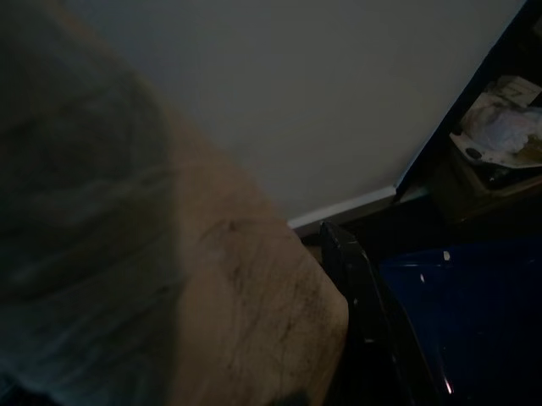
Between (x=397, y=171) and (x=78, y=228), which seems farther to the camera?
(x=397, y=171)

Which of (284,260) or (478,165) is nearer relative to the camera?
(284,260)

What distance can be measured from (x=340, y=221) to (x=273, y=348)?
2.469 feet

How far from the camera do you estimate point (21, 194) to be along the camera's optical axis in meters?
0.076

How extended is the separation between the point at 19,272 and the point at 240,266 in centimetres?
4.7

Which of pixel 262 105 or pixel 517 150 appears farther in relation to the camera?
pixel 517 150

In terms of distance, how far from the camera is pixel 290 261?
0.225 ft

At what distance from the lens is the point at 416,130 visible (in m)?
0.537

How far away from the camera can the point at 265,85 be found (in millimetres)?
326

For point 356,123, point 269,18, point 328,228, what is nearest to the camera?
point 328,228

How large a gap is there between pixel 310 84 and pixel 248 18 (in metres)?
0.109

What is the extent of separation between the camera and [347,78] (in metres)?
0.360

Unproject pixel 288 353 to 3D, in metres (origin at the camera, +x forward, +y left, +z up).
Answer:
(0.061, -0.003, -0.027)

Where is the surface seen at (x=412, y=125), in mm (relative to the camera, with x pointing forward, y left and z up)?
(512, -205, 114)

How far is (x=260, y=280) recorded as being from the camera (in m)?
0.065

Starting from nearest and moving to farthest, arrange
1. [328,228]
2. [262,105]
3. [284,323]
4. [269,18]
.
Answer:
1. [284,323]
2. [328,228]
3. [269,18]
4. [262,105]

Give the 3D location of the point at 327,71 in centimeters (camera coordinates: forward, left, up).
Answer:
(33.9, -5.3, 12.8)

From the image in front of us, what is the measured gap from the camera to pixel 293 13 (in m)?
0.268

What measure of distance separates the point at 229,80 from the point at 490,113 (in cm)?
57.7

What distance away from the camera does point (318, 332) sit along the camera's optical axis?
0.064m

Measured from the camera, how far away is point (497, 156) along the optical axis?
0.664 meters

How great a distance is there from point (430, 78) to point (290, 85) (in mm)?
192

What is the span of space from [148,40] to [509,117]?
0.663 m
